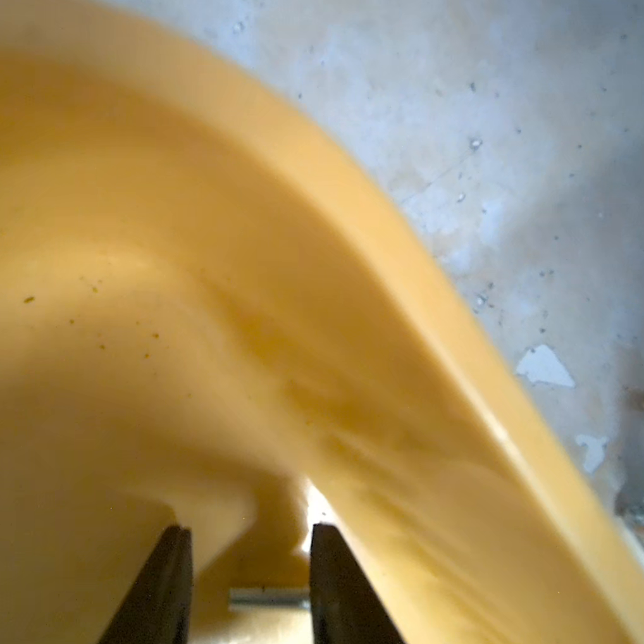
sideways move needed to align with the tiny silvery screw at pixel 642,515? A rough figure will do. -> 106 mm right
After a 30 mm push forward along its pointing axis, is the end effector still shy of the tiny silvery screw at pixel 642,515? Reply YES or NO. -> NO
